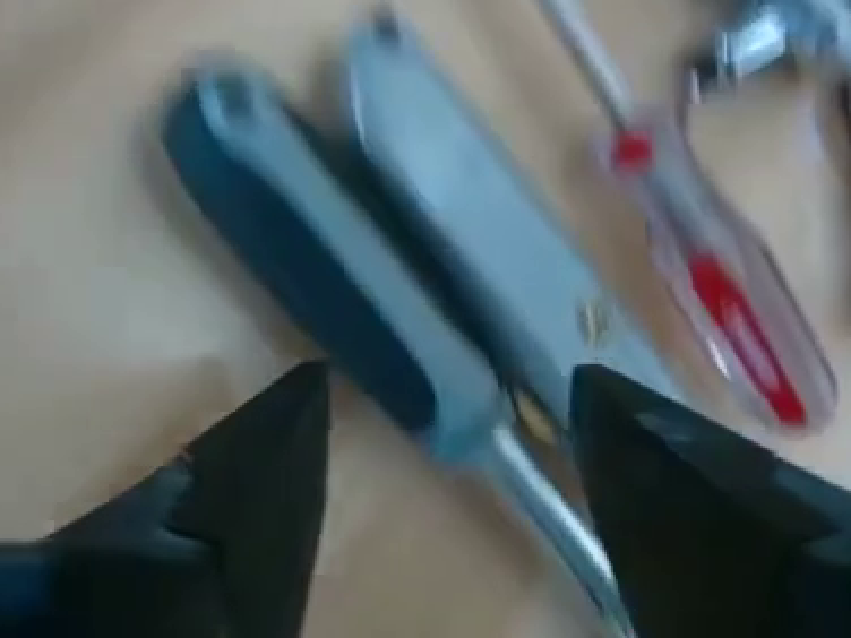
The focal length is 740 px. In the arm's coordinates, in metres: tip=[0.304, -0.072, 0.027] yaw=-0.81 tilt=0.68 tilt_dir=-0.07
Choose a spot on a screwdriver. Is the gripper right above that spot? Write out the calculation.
Screwdriver: pixel (729, 290)
Going straight down, the gripper lands at: (381, 384)
Offset right in the image ≈ 0.095 m
Offset up in the image ≈ 0.019 m
Image right, in the arm's axes = (cos(yaw), sin(yaw)) = (cos(-0.81), sin(-0.81)) = (0.689, -0.724)
Image up, in the arm's axes = (-sin(yaw), cos(yaw)) = (0.724, 0.689)
Move = offset right × image right + offset up × image up = 0.095 × (0.689, -0.724) + 0.019 × (0.724, 0.689) = (0.079, -0.056) m
Goal = tip + move = (0.304, -0.072) + (0.079, -0.056) = (0.383, -0.128) m
Length of the move = √(0.079² + (-0.056)²) = 0.097 m
Lined up (within 0.02 m)? 0.097 ≥ 0.02, so no
